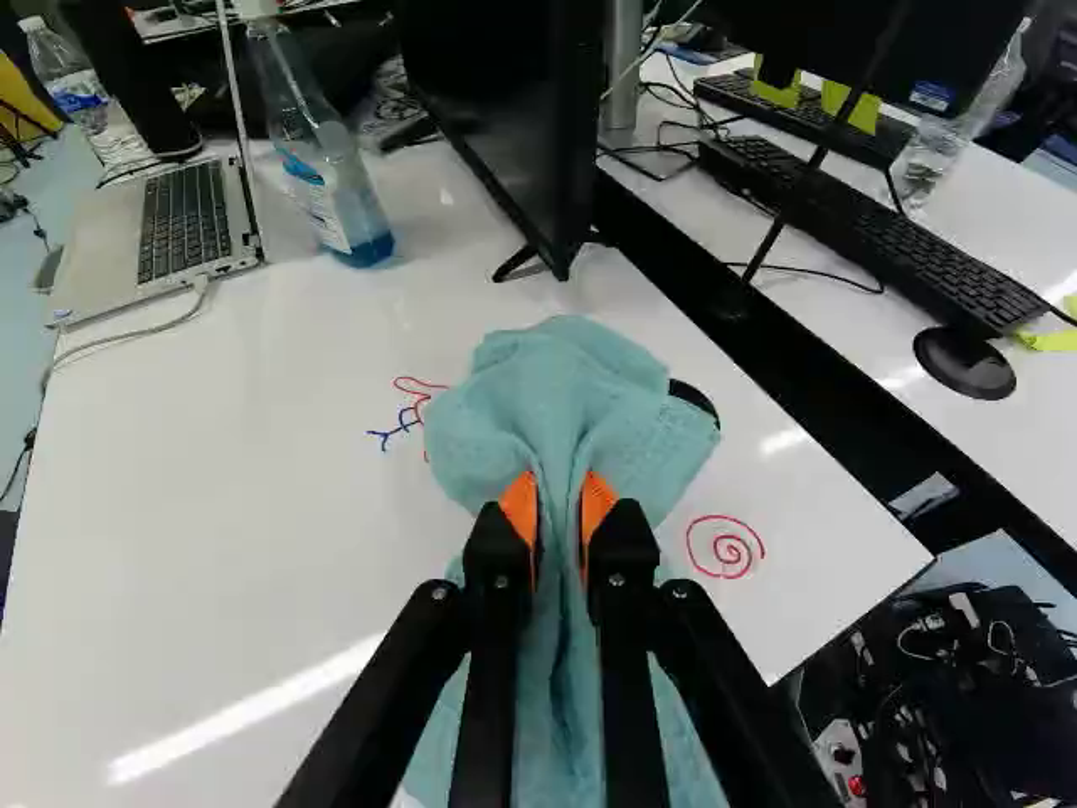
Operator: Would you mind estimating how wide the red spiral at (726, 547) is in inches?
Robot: My estimate is 2 in.
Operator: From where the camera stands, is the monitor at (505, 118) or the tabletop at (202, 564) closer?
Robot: I'd say the tabletop.
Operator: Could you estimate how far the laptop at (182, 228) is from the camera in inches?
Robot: It's 19 in away.
